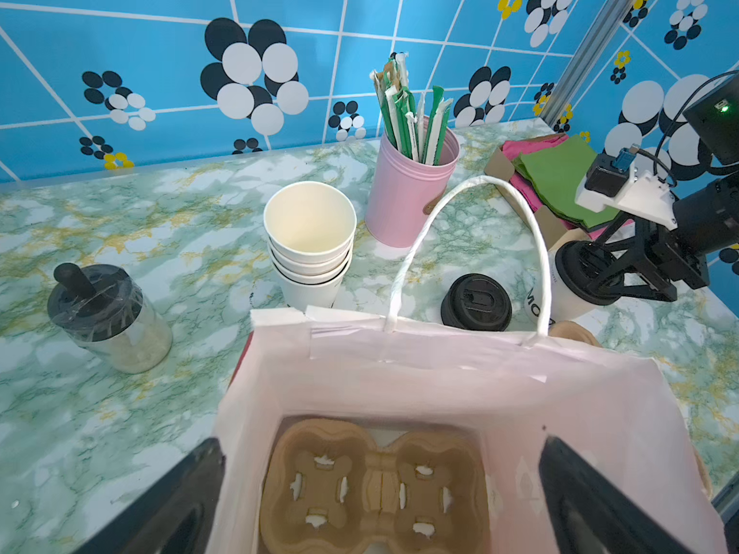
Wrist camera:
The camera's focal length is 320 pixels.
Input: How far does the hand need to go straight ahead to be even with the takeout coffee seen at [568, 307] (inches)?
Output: 11.7 in
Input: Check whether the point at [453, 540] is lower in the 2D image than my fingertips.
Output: yes
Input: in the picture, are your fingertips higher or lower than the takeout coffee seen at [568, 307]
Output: lower
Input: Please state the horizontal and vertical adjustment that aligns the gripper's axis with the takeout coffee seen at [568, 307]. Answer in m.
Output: 0.253 m to the right / 0.148 m down
